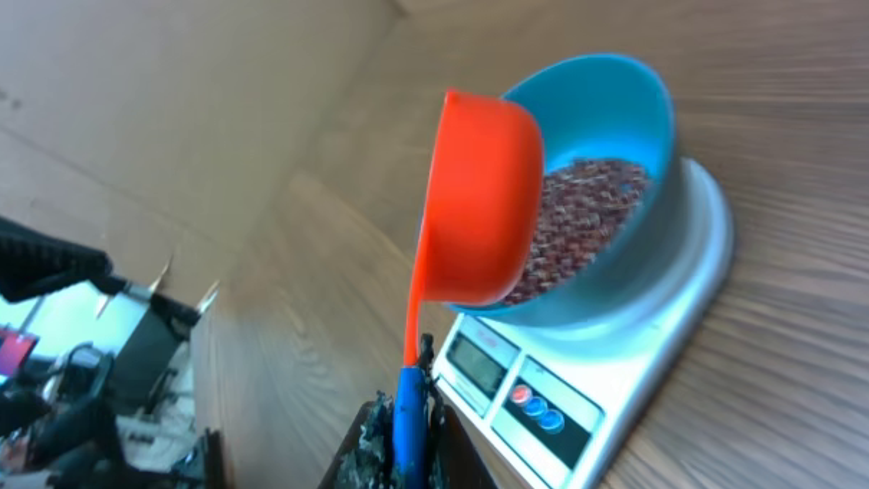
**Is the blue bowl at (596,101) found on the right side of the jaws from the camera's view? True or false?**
true

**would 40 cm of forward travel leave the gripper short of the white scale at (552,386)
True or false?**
false

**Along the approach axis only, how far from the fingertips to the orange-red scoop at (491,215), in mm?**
48

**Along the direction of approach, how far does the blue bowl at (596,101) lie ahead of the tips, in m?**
0.233

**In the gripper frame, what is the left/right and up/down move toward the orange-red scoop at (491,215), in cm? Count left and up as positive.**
-1.9, 2.9

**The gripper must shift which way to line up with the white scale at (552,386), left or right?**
right

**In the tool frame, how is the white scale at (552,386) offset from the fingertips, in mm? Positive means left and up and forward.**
-78, -120, 156

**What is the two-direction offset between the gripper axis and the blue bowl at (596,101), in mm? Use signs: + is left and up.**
-107, 39

